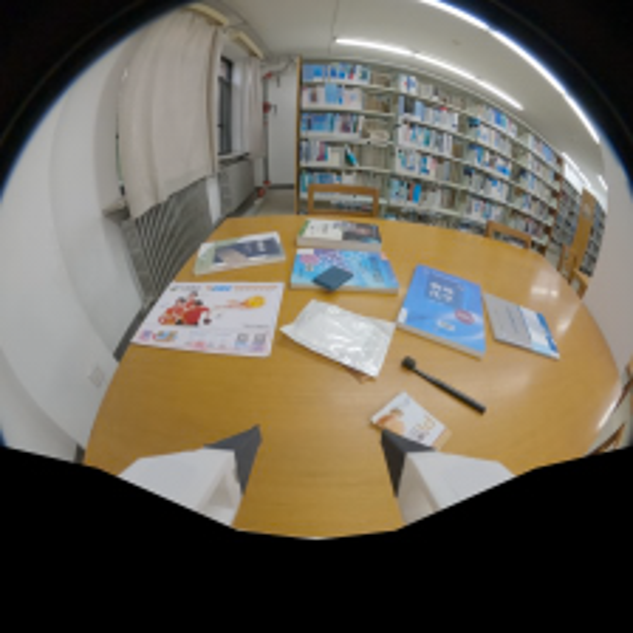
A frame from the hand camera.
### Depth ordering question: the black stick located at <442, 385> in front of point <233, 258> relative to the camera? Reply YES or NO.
YES

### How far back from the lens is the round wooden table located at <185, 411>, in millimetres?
328 mm from the camera.

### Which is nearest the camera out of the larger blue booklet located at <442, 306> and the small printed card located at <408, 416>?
the small printed card

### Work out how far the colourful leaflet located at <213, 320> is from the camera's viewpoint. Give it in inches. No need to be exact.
It's about 19 in away.

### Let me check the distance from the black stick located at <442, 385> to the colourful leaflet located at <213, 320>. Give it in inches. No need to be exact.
About 18 in, straight-line.

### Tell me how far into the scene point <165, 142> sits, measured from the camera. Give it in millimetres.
Looks like 1108 mm.

